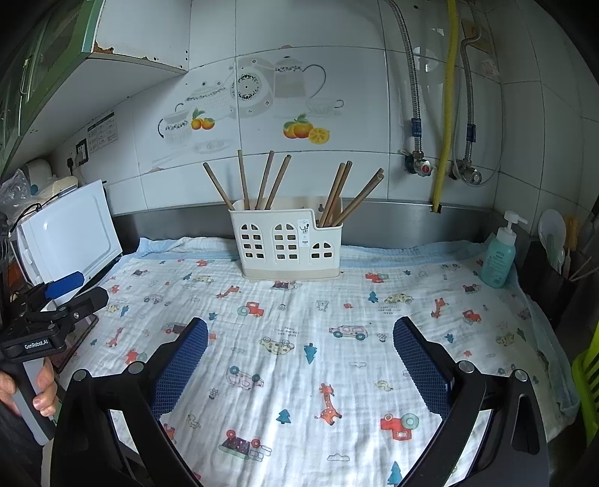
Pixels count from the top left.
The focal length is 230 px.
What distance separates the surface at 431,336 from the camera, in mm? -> That's 287 millimetres.
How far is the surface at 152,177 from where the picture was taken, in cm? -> It's roughly 52.4 centimetres from the lens.
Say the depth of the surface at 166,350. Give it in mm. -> 78 millimetres or so.
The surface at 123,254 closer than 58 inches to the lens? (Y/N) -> Y
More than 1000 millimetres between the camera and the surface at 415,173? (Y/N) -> N
